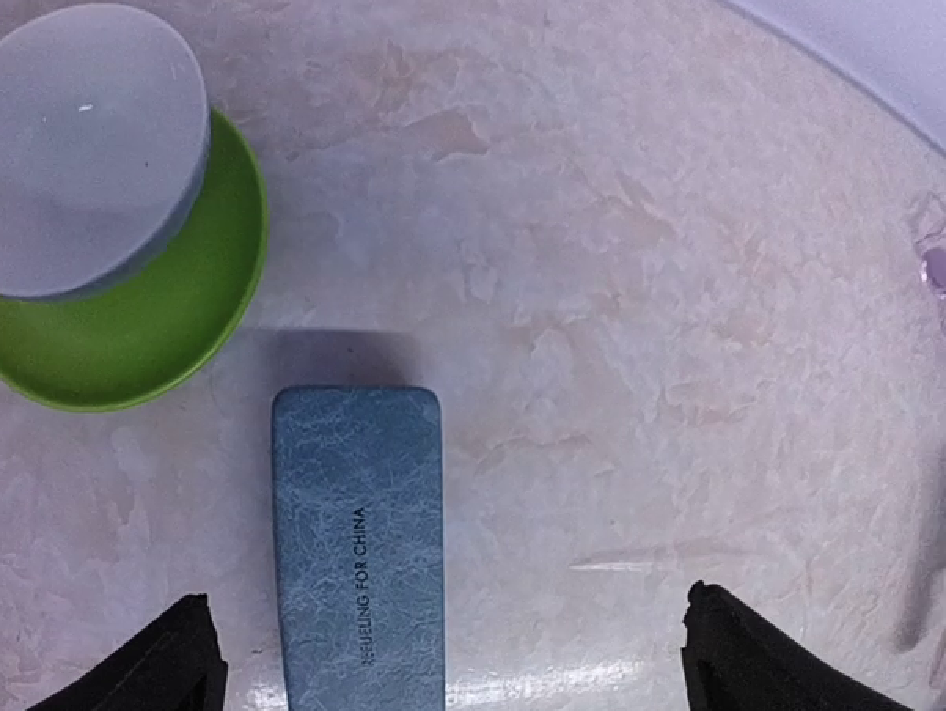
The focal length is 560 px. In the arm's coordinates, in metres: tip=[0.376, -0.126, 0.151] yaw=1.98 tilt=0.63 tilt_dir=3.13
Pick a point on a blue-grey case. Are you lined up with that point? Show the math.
Blue-grey case: pixel (357, 469)
Spot straight below the gripper: (366, 520)
Gap right in the image: about -0.002 m
Gap up in the image: about 0.020 m
Image right, in the arm's axes = (cos(yaw), sin(yaw)) = (cos(1.98), sin(1.98)) = (-0.398, 0.917)
Image up, in the arm's axes = (-sin(yaw), cos(yaw)) = (-0.917, -0.398)
Move = gap right * image right + gap up * image up = -0.002 * (-0.398, 0.917) + 0.020 * (-0.917, -0.398) = (-0.018, -0.010) m
New position = tip + move = (0.376, -0.126) + (-0.018, -0.010) = (0.358, -0.136) m
Distance to move = sqrt((-0.018)^2 + (-0.010)^2) = 0.021 m
Lined up (within 0.02 m)? 0.021 >= 0.02, so no
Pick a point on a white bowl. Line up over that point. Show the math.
White bowl: pixel (74, 131)
Spot straight below the gripper: (366, 520)
Gap right in the image: about -0.114 m
Gap up in the image: about 0.142 m
Image right, in the arm's axes = (cos(yaw), sin(yaw)) = (cos(1.98), sin(1.98)) = (-0.398, 0.917)
Image up, in the arm's axes = (-sin(yaw), cos(yaw)) = (-0.917, -0.398)
Move = gap right * image right + gap up * image up = -0.114 * (-0.398, 0.917) + 0.142 * (-0.917, -0.398) = (-0.085, -0.161) m
New position = tip + move = (0.376, -0.126) + (-0.085, -0.161) = (0.291, -0.287) m
Distance to move = sqrt((-0.085)^2 + (-0.161)^2) = 0.182 m
Lined up to begin with (within 0.02 m)? 0.182 >= 0.02, so no
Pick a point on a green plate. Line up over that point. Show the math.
Green plate: pixel (109, 351)
Spot straight below the gripper: (366, 520)
Gap right in the image: about -0.108 m
Gap up in the image: about 0.068 m
Image right, in the arm's axes = (cos(yaw), sin(yaw)) = (cos(1.98), sin(1.98)) = (-0.398, 0.917)
Image up, in the arm's axes = (-sin(yaw), cos(yaw)) = (-0.917, -0.398)
Move = gap right * image right + gap up * image up = -0.108 * (-0.398, 0.917) + 0.068 * (-0.917, -0.398) = (-0.019, -0.126) m
New position = tip + move = (0.376, -0.126) + (-0.019, -0.126) = (0.357, -0.252) m
Distance to move = sqrt((-0.019)^2 + (-0.126)^2) = 0.127 m
Lined up to begin with (within 0.02 m)? 0.127 >= 0.02, so no
